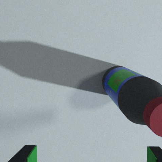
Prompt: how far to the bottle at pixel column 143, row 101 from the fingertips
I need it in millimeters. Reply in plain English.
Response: Distance from the claw tips to the bottle at pixel column 143, row 101 is estimated at 72 millimeters.

